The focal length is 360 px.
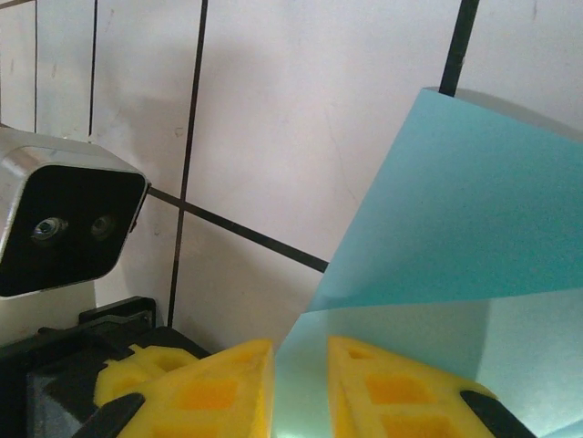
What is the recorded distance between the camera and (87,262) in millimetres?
121

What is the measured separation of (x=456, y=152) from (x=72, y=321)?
0.480 feet

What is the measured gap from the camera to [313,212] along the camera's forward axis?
0.112 meters

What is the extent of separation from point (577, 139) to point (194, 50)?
0.132 m

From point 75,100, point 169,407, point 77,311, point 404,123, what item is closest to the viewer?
point 169,407

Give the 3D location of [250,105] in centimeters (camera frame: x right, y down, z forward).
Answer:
(-1.4, -4.1, 12.6)

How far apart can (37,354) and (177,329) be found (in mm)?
64

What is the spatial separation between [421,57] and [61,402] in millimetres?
127

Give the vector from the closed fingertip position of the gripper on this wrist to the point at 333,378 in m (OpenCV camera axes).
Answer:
(0.007, 0.000, -0.015)

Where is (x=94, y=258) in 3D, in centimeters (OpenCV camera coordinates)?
(-6.8, 1.2, 12.3)

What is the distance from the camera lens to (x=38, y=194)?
95mm

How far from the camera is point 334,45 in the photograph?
103 millimetres

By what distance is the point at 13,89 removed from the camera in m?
0.302

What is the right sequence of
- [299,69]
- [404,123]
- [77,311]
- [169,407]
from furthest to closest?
1. [77,311]
2. [299,69]
3. [404,123]
4. [169,407]

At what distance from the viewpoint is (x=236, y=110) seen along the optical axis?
0.131 metres

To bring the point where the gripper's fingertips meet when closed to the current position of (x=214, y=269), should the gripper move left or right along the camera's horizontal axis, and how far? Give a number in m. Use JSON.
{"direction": "left", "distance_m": 0.033}

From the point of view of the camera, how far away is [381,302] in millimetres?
99

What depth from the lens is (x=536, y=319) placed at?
7.6cm

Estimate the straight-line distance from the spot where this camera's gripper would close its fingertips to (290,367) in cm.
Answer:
1.3

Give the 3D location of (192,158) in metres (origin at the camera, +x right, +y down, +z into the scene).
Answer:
(-0.041, -0.027, 0.149)

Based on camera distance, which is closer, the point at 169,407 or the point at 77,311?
the point at 169,407

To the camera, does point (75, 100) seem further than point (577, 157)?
Yes

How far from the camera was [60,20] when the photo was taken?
0.748ft

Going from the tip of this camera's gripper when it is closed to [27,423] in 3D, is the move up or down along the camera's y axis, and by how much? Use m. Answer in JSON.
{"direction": "down", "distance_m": 0.024}

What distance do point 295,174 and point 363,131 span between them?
2.6 centimetres

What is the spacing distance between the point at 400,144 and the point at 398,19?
0.104 feet

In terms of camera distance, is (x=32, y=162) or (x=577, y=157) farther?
(x=32, y=162)
